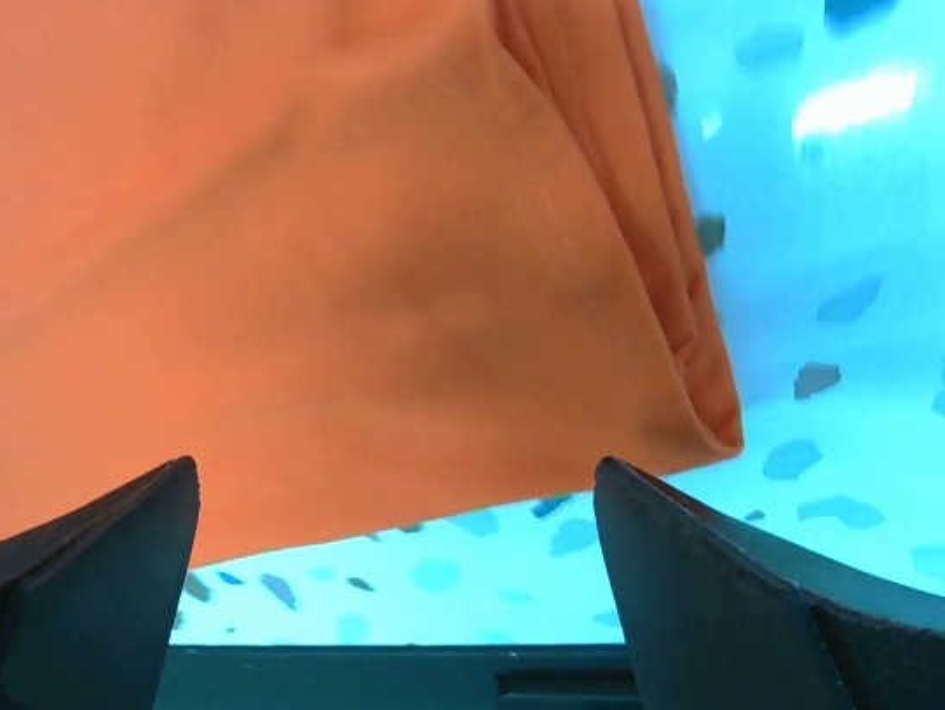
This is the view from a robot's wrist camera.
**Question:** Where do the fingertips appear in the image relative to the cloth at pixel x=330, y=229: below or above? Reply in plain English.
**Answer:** In the image, the fingertips are below the cloth at pixel x=330, y=229.

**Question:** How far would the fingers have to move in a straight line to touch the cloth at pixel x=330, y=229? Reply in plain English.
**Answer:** Straight-line range from the fingertips to the cloth: 0.064 m.

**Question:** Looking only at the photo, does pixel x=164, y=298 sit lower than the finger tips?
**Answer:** No.

